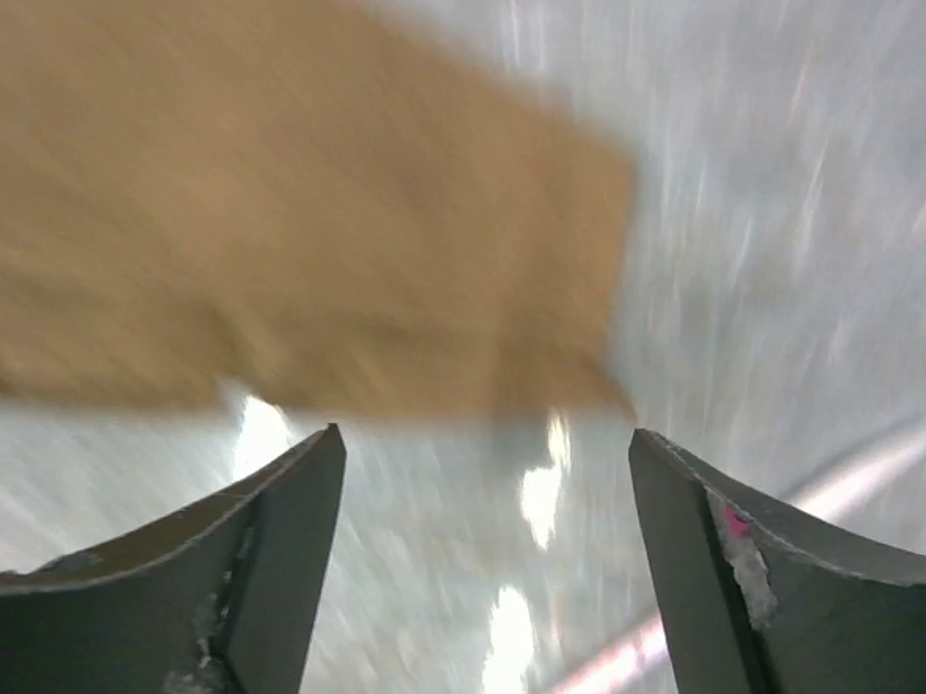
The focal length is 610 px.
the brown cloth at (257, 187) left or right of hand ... left
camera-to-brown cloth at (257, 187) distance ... 26.9 cm
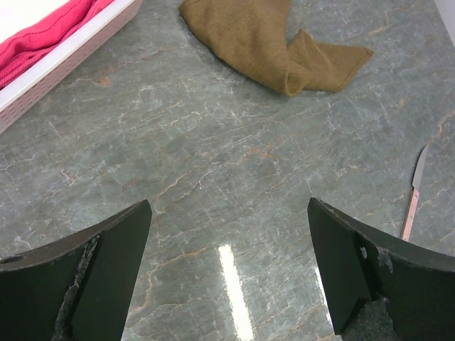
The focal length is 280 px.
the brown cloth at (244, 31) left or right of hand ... right
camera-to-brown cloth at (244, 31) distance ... 42.2 cm
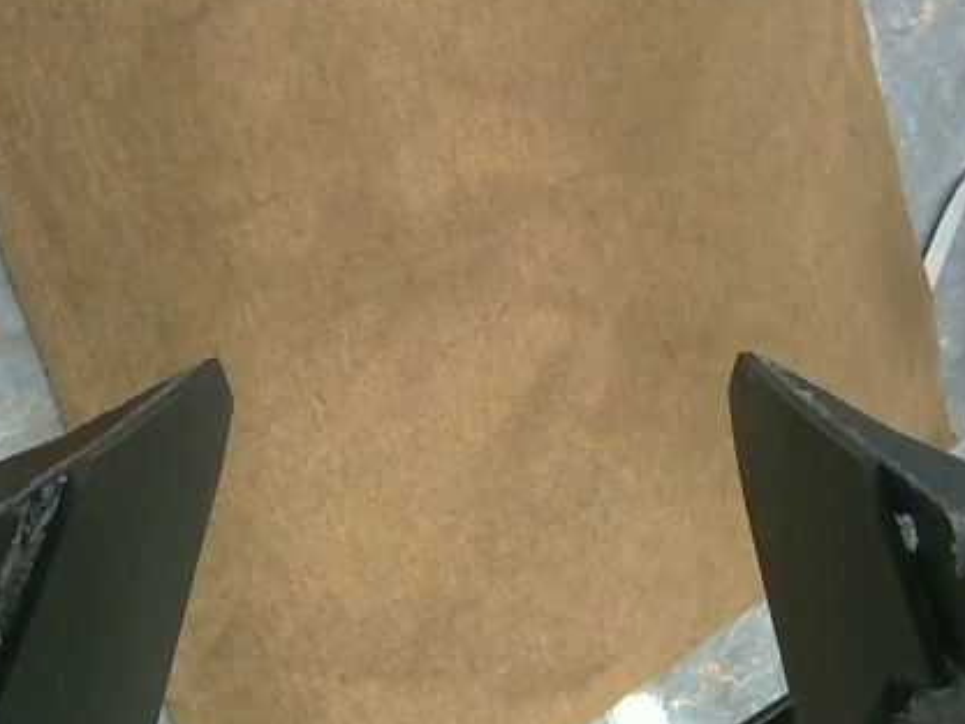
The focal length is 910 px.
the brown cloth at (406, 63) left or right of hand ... left
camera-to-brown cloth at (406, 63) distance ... 38.5 cm
